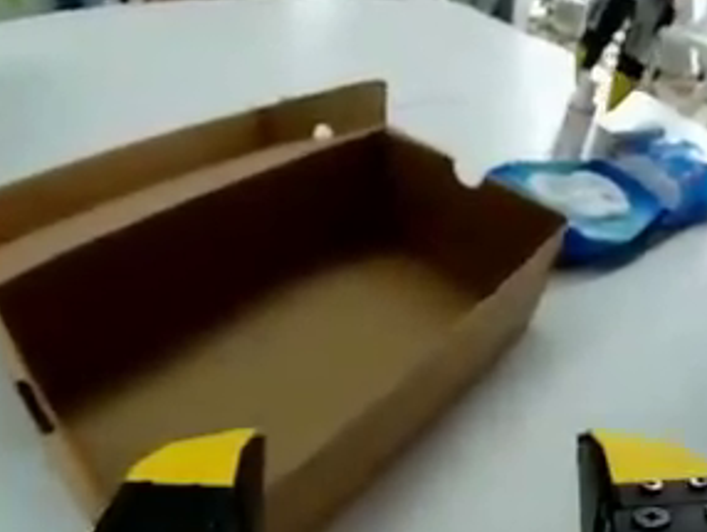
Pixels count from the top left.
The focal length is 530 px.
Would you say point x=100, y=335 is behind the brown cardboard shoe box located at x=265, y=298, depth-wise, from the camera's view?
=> No
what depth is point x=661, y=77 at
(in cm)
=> 313.0 centimetres
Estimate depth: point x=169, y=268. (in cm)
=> 28.7 centimetres
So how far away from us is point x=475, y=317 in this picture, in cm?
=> 23.5 centimetres
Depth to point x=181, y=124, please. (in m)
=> 0.522 metres
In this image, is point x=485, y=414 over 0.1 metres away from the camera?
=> Yes
